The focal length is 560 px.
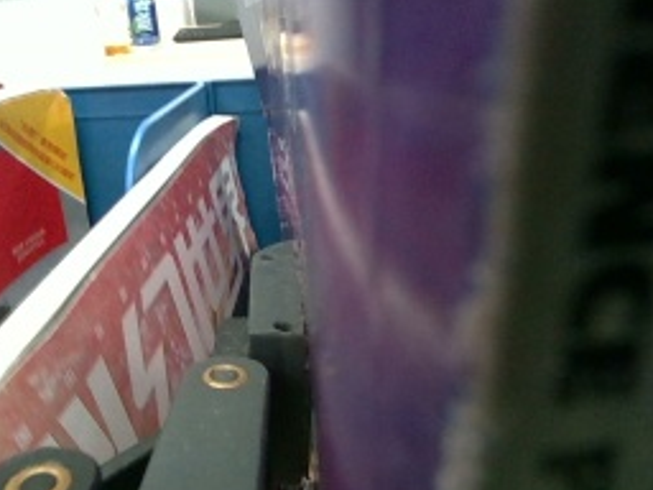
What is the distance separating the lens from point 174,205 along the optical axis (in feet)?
0.485

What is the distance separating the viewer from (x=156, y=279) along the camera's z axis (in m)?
0.132

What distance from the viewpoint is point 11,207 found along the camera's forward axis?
196 millimetres

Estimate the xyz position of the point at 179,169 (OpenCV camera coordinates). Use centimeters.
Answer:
(-4.2, -2.2, 15.6)

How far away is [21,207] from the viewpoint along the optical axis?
20.2 centimetres

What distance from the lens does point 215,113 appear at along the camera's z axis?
216 mm

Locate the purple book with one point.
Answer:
(401,264)

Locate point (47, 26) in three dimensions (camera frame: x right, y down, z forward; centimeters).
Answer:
(-66.1, -51.8, 125.9)

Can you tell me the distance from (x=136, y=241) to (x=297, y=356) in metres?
0.054

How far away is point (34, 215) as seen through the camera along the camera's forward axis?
20.9 cm

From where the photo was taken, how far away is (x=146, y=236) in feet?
0.421

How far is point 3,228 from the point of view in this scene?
0.192 m
